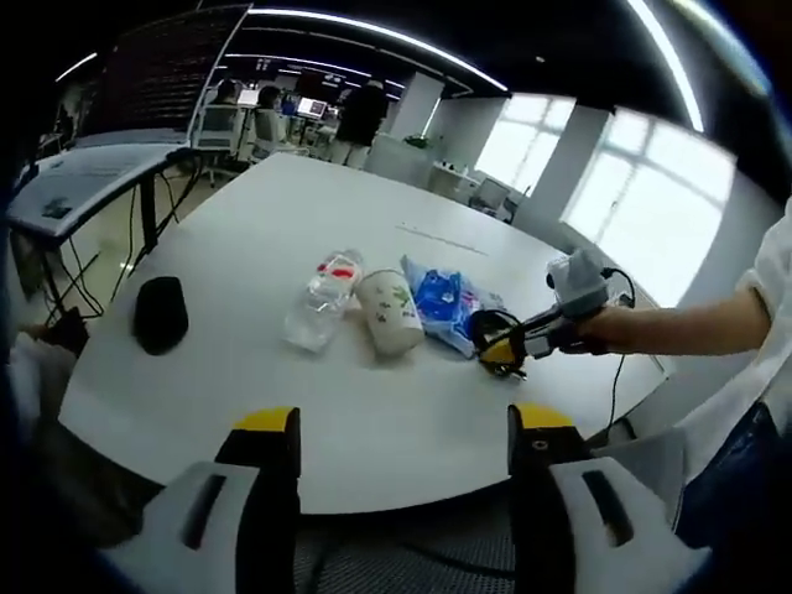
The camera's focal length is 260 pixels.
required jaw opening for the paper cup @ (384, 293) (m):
0.05
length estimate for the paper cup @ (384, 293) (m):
0.10
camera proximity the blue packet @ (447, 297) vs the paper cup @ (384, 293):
paper cup
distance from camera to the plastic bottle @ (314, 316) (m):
0.26
